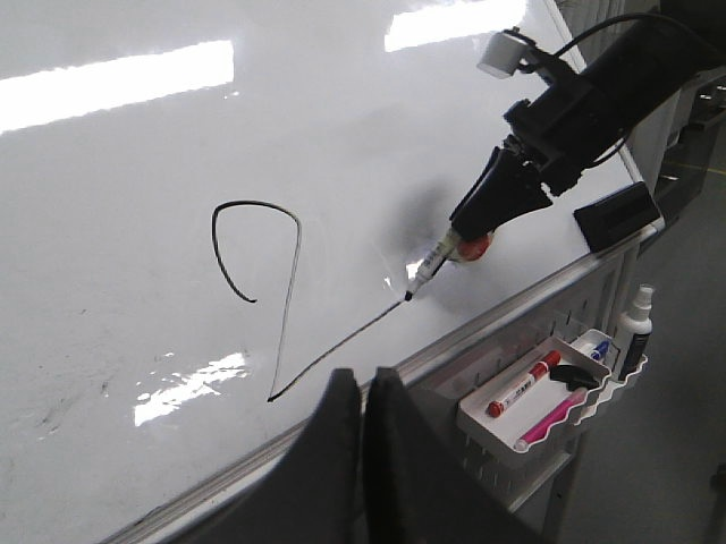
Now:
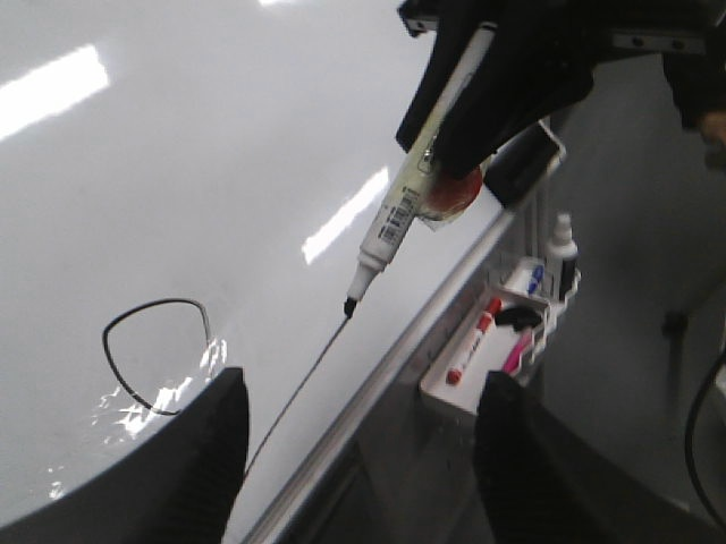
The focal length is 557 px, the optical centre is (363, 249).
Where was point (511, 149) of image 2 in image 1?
[611, 201]
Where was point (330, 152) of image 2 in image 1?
[444, 143]
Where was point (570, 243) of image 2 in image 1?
[645, 319]
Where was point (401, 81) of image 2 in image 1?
hidden
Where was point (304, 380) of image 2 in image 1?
[367, 324]
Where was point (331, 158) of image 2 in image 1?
[444, 148]
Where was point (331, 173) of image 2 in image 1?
[440, 161]
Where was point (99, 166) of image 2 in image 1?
[254, 78]
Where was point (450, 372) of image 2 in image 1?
[493, 403]
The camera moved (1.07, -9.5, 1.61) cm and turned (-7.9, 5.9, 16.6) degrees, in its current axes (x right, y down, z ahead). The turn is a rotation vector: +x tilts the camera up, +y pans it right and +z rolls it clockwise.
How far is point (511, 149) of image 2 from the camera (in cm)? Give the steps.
In image 1: (611, 201)
Lens distortion: small
Corrected for the turn = (611, 201) rotated by (7.9, -5.9, -16.6) degrees = (517, 66)
Parallax in y = 66 - 149 = -83 px
Pixels from centre = 66 - 249 = -183 px
Depth = (focal length · move down - pixels from centre · move ahead) / parallax = (557 · (-9.5) - (-183) · 1.61) / (-83) = (-5291.5 - (-294.63)) / (-83) = -4996.87 / (-83) = 60.2 cm
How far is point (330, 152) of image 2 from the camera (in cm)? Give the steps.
In image 1: (444, 143)
Lens distortion: small
Corrected for the turn = (444, 143) rotated by (7.9, -5.9, -16.6) degrees = (343, 51)
Parallax in y = 51 - 152 = -101 px
Pixels from centre = 51 - 249 = -198 px
Depth = (focal length · move down - pixels from centre · move ahead) / parallax = (557 · (-9.5) - (-198) · 1.61) / (-101) = (-5291.5 - (-318.78)) / (-101) = -4972.72 / (-101) = 49.2 cm
